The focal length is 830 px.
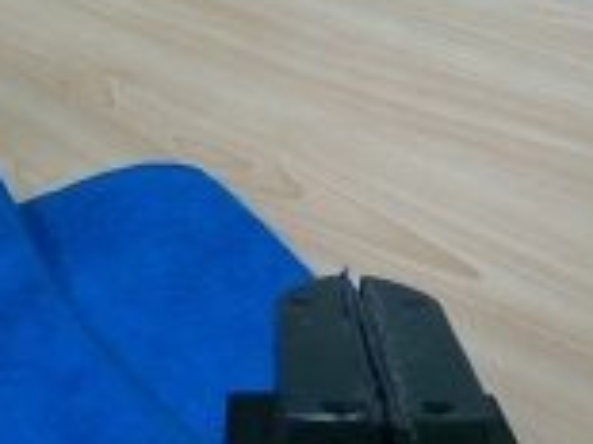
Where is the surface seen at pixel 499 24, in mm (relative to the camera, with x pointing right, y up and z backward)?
(91, 88, -385)

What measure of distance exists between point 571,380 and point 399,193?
0.095 meters

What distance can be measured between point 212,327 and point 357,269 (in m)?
0.054

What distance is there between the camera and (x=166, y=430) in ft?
0.748

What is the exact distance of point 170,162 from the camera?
30.6 cm

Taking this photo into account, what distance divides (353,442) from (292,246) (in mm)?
208

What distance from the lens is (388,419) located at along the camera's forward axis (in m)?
0.082

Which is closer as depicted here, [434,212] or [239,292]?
[239,292]

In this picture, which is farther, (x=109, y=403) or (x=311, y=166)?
(x=311, y=166)

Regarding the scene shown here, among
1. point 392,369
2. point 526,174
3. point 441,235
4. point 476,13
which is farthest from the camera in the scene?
point 476,13

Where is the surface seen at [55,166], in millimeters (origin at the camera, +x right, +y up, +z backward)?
(-94, 21, -324)

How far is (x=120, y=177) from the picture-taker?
0.302m

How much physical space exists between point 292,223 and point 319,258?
19 millimetres

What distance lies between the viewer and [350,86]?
35.5 cm

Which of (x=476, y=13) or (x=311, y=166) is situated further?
(x=476, y=13)

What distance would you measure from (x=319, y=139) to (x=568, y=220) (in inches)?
3.87

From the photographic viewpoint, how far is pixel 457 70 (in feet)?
1.180

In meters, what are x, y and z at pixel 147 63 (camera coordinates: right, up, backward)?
(-0.067, 0.070, -0.375)

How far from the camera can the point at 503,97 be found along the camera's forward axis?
34.4 cm

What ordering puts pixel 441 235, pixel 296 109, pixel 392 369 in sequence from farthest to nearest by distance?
1. pixel 296 109
2. pixel 441 235
3. pixel 392 369

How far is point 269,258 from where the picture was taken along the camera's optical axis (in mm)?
272

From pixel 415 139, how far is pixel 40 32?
7.51 inches

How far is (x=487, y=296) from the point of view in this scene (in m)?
0.266
